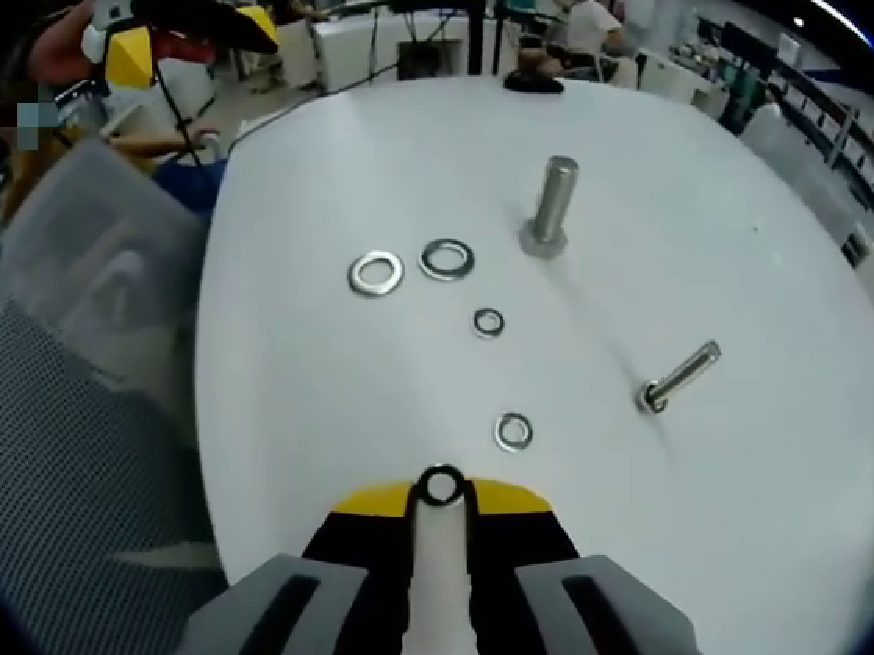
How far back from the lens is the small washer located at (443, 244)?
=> 0.209 metres
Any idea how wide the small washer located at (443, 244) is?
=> 0.034 metres
